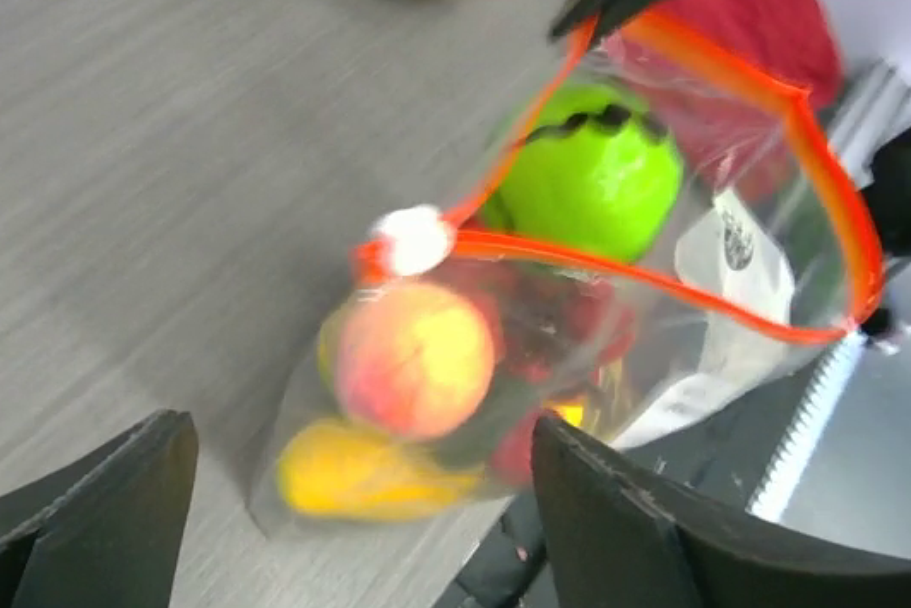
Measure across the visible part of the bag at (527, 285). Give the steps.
Actual size: about 29.0 cm
Opposite edges: (276, 423), (817, 127)
Apparent size = sqrt((817 - 276)^2 + (423 - 127)^2) = 617 px
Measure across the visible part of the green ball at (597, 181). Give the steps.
Actual size: about 6.4 cm
Opposite edges: (526, 140), (663, 220)
Apparent size = sqrt((663 - 526)^2 + (220 - 140)^2) = 159 px
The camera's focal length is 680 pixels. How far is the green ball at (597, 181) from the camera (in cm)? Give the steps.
Depth = focal length * actual size / apparent size = 680 * 6.4 / 159 = 27.4 cm
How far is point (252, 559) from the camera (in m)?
0.36
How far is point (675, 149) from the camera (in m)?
0.27
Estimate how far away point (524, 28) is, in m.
0.56
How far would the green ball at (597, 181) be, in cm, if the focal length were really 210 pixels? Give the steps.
Depth = focal length * actual size / apparent size = 210 * 6.4 / 159 = 8.5 cm
